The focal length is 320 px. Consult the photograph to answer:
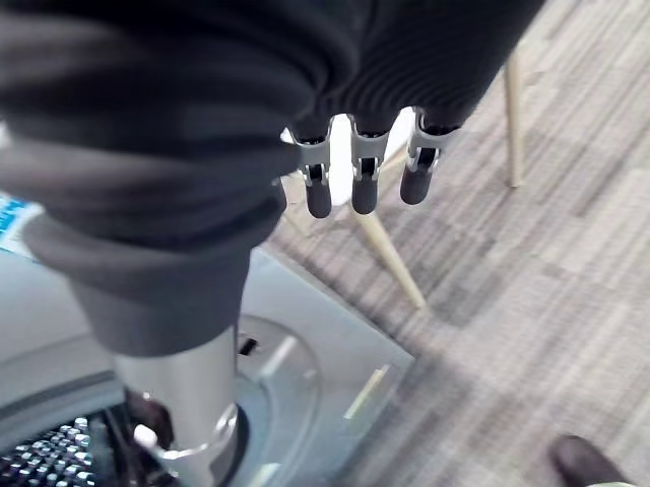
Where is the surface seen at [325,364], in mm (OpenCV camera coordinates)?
(19, 126, 380)

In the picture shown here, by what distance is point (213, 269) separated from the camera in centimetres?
6.6

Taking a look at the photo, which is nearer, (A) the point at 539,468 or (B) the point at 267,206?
(B) the point at 267,206

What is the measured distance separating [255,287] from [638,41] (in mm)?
980

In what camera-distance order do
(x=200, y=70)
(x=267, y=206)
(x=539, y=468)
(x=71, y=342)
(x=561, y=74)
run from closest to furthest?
(x=200, y=70), (x=267, y=206), (x=71, y=342), (x=539, y=468), (x=561, y=74)

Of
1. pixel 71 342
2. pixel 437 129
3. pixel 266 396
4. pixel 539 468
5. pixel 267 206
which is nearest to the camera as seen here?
pixel 267 206

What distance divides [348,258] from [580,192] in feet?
1.495

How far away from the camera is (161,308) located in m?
0.066

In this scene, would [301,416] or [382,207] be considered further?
[382,207]

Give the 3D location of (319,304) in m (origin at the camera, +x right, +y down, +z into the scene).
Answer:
(0.010, 0.048, 0.329)

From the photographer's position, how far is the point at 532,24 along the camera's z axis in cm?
81.1

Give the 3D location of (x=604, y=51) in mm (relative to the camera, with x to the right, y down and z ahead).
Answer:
(644, -453, 689)

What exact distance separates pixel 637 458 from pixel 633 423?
0.143ft

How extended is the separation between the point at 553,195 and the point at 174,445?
2.410 ft

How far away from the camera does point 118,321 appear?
6.7cm

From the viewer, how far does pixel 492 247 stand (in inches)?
24.31

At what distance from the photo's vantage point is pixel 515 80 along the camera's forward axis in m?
0.453

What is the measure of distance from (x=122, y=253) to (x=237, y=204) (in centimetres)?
2.2

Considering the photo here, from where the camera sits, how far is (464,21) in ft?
0.205

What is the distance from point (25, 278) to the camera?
18.9cm

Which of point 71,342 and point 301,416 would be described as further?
point 301,416

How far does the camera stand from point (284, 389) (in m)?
0.350

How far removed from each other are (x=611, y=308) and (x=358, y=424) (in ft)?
1.439
